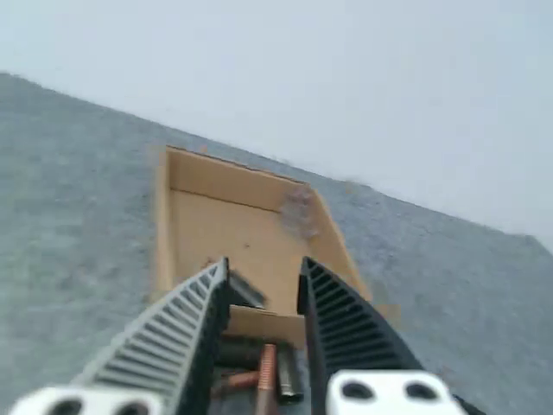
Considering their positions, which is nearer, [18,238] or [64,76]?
[18,238]

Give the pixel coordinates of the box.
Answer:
(229, 229)

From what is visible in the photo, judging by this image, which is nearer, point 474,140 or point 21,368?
point 21,368

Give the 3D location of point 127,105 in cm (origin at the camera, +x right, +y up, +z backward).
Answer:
(-17.7, 12.6, -47.0)

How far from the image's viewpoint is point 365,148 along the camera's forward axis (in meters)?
0.546

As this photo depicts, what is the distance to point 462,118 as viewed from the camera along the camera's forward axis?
1.735 feet

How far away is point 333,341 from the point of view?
0.086m

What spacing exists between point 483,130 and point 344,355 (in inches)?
21.88

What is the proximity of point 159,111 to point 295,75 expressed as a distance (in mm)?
173

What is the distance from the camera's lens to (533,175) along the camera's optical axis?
1.979 ft

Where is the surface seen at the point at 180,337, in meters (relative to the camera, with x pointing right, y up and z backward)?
(-0.021, -0.028, -0.085)

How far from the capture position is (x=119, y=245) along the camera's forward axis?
280mm

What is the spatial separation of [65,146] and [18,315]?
0.177 meters

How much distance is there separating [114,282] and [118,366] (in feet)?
0.630

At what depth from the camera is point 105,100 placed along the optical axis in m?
0.463

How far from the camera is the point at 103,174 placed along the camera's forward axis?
0.334 meters

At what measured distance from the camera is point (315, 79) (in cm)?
47.3

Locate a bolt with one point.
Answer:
(266, 380)
